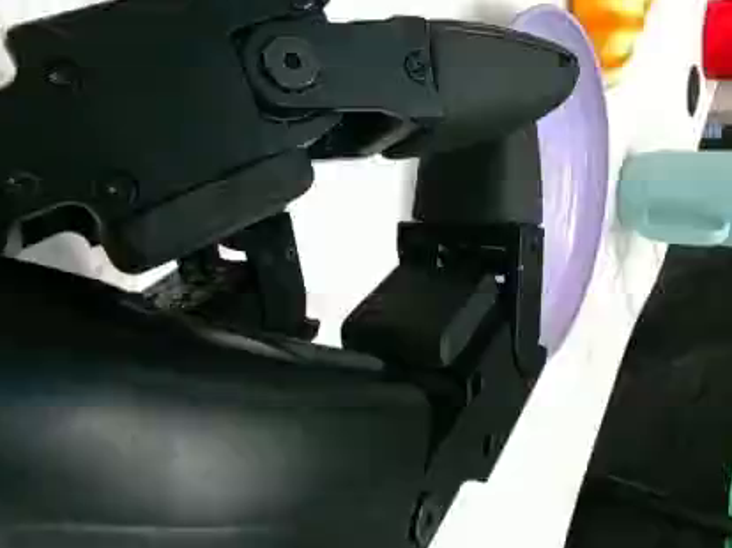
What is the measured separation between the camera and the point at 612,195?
540mm

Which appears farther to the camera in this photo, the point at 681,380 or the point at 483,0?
the point at 681,380

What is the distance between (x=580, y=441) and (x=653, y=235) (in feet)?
0.578

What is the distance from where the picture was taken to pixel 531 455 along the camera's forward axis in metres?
0.471

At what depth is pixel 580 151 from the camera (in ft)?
1.406

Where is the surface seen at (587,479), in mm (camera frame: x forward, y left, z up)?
(893, -290, -270)

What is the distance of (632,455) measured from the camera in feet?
2.924

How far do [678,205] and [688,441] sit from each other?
18.84 inches

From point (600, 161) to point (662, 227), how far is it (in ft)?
0.400

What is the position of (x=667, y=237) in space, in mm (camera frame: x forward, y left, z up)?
(520, -235, 28)

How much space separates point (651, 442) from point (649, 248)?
356 millimetres

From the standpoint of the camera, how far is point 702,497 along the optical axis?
82.0 centimetres

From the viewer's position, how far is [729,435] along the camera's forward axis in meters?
0.847

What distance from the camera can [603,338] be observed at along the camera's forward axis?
1.869 ft

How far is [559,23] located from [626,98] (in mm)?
207

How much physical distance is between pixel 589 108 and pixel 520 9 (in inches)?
3.19

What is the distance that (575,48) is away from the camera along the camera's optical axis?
1.267 ft

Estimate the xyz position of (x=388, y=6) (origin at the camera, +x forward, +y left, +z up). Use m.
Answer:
(0.281, -0.009, 0.111)

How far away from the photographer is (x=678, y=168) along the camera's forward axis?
1.712 feet
